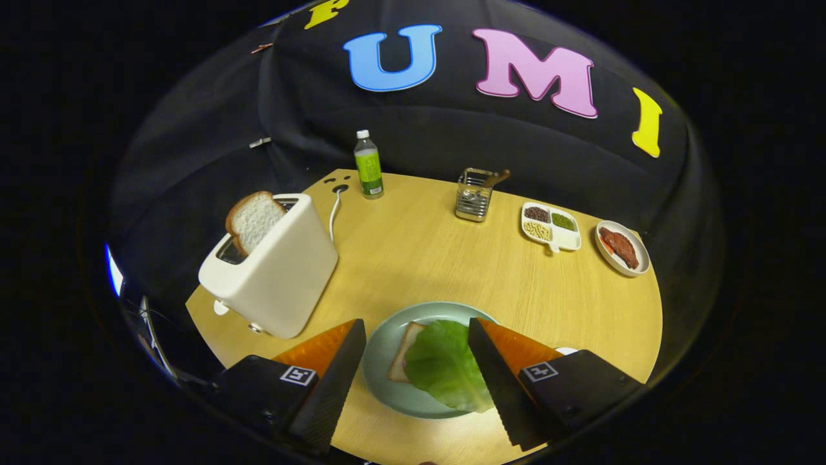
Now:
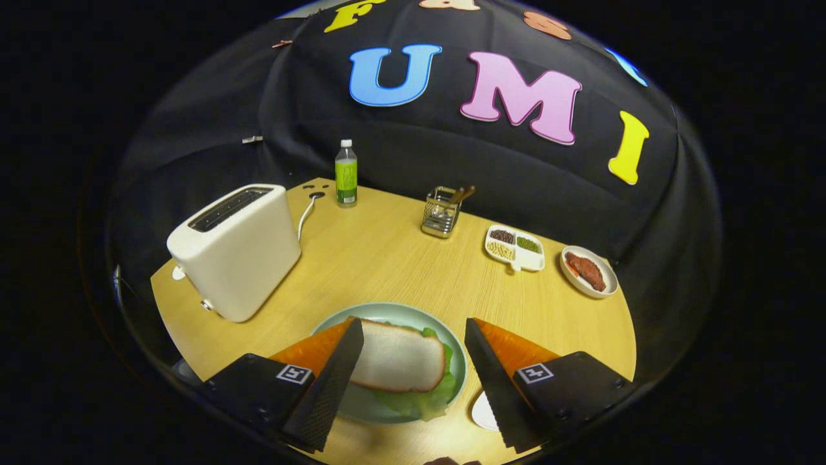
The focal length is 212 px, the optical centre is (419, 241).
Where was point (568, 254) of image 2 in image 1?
[602, 230]
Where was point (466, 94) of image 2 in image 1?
[479, 72]
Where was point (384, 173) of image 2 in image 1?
[407, 156]
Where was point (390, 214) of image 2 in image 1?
[421, 200]
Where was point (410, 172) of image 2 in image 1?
[434, 154]
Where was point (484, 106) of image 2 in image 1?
[502, 83]
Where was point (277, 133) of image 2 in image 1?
[285, 131]
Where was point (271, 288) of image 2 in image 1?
[315, 297]
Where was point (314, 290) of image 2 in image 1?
[359, 293]
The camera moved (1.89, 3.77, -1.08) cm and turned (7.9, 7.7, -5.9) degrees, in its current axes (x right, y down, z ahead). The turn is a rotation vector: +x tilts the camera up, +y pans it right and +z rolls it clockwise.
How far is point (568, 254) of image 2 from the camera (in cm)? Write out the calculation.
Same point in image 1: (602, 230)
Lens distortion: too large to triangulate
Depth ≈ 48.0 cm
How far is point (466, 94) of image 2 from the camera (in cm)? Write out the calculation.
Same point in image 1: (479, 72)
Lens distortion: too large to triangulate
Depth ≈ 46.9 cm
